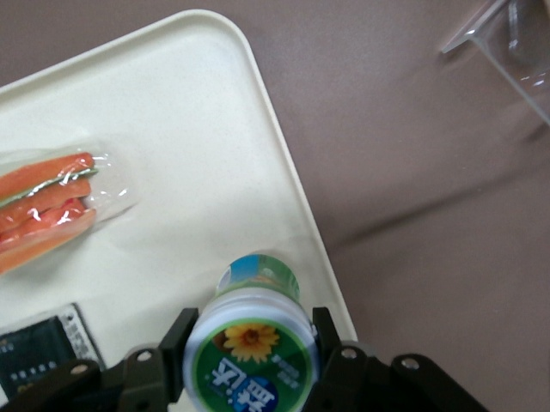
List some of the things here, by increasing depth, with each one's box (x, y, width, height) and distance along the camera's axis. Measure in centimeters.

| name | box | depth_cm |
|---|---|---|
| clear plastic container | [443, 0, 107, 124] | 20.7 |
| white tray | [0, 10, 356, 356] | 21.5 |

